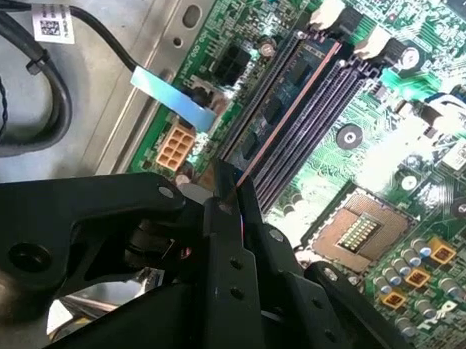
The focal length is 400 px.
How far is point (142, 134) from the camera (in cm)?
18.1
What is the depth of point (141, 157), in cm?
18.0
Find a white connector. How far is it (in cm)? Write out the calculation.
Pixel: (178, 145)
Opposite edges: (165, 139), (189, 151)
Apparent size = √((189 − 165)² + (151 − 139)²) = 27 px
True size ≈ 1.1 cm
Distance from the camera = focal length × true size ÷ apparent size = 400 × 1.1 ÷ 27 = 16.3 cm
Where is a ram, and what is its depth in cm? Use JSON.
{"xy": [287, 105], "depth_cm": 16.4}
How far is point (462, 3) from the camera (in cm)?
15.1
